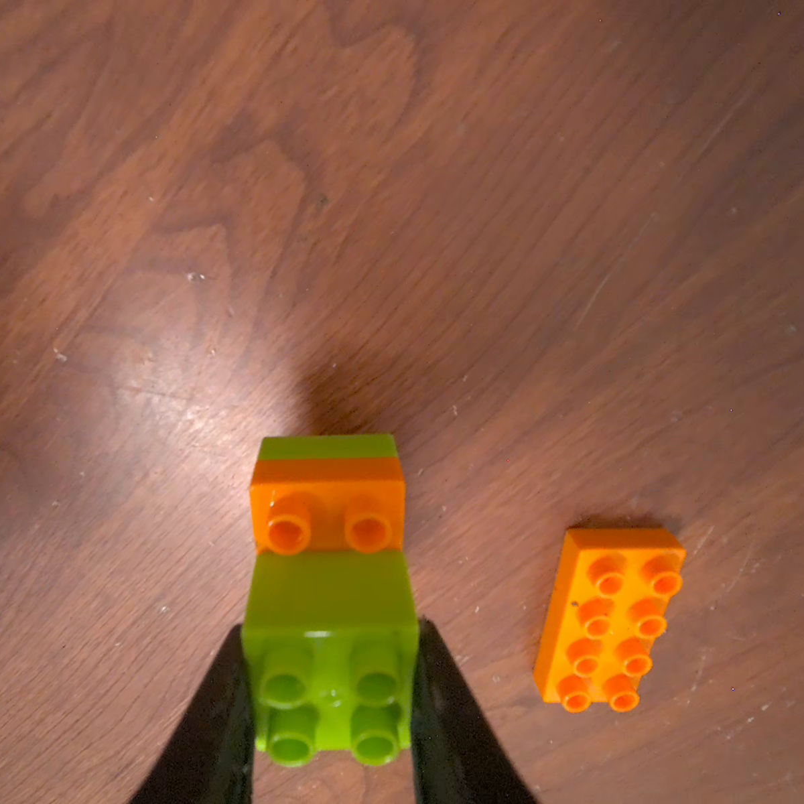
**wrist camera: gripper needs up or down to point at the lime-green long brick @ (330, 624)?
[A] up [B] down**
A

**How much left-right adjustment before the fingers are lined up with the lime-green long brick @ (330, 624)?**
Left 2 mm.

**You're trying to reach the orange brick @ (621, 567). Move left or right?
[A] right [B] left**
A

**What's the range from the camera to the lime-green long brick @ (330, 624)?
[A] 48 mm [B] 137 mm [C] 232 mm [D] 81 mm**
D

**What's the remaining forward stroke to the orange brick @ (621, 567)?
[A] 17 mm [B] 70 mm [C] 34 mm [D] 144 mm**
C

